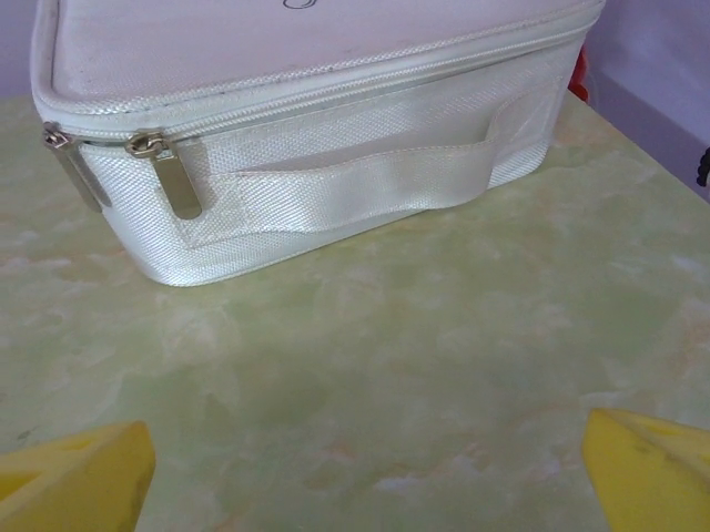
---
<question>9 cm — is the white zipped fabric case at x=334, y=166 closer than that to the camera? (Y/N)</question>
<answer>N</answer>
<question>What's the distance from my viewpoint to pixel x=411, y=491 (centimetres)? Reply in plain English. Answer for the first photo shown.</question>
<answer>Along the camera's viewing axis, pixel x=411, y=491 is 14.6 cm out.</answer>
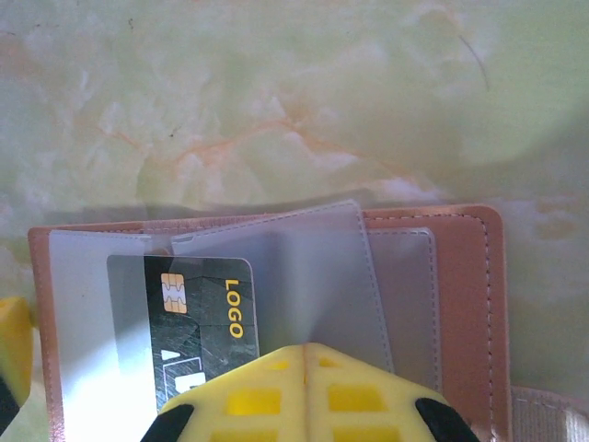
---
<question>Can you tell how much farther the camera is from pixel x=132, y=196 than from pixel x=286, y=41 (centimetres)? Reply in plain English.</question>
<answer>The additional distance from the camera to pixel x=132, y=196, beyond pixel x=286, y=41, is 2.5 cm.</answer>
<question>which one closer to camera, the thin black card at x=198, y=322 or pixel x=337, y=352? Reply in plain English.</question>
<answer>Of the thin black card at x=198, y=322 and pixel x=337, y=352, nearest the camera position is pixel x=337, y=352.</answer>
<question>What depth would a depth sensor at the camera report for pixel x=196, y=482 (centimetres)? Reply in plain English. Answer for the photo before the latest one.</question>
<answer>Seen from the camera, pixel x=196, y=482 lies at a depth of 15.0 cm.</answer>
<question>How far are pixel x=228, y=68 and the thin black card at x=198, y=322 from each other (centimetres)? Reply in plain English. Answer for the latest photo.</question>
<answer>The real-world distance between pixel x=228, y=68 and the thin black card at x=198, y=322 is approximately 7.7 cm.</answer>
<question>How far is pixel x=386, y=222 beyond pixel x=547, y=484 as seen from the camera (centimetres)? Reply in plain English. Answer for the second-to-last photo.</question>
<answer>The distance from the camera to pixel x=386, y=222 exceeds that to pixel x=547, y=484 by 8.1 cm.</answer>
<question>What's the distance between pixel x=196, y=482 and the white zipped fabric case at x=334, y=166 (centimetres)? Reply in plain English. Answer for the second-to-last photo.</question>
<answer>Straight-line distance, pixel x=196, y=482 to the white zipped fabric case at x=334, y=166: 13.0 cm.</answer>
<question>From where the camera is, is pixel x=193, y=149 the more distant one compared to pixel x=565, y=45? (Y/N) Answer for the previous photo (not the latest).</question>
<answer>N</answer>
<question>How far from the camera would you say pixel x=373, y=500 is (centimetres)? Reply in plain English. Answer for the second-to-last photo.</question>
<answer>Pixel x=373, y=500 sits 14.5 cm from the camera.</answer>
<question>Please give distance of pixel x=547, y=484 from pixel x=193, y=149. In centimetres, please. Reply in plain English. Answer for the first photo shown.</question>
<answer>The actual distance between pixel x=547, y=484 and pixel x=193, y=149 is close to 17.0 cm.</answer>
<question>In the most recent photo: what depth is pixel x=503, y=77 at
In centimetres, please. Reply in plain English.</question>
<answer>As far as I can tell, pixel x=503, y=77 is 7.9 cm from the camera.</answer>
